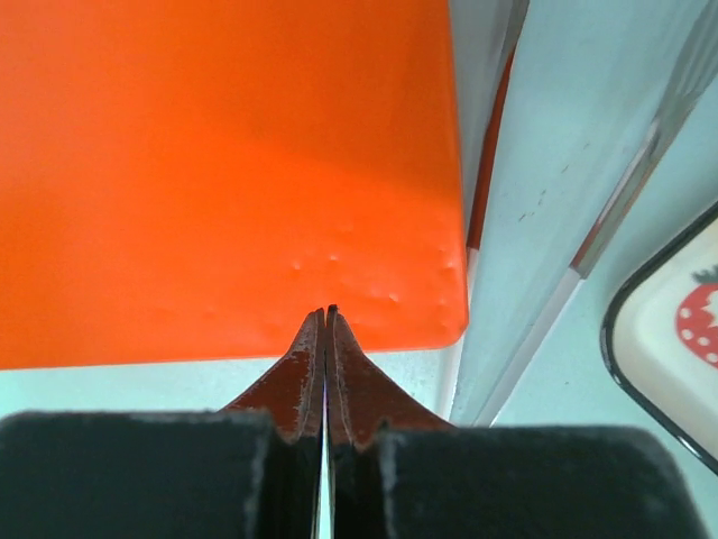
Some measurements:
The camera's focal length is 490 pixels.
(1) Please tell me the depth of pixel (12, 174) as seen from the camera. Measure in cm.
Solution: The depth of pixel (12, 174) is 22 cm.
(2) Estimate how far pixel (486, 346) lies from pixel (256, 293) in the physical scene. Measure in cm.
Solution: A straight line from pixel (256, 293) to pixel (486, 346) would be 14 cm long.
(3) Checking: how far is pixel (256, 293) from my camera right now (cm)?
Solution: In camera coordinates, pixel (256, 293) has a depth of 21 cm.
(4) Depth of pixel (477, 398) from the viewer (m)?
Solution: Relative to the camera, pixel (477, 398) sits at a depth of 0.29 m.
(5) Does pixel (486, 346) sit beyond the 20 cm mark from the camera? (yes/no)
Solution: yes
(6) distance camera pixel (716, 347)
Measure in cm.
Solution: The depth of pixel (716, 347) is 26 cm.
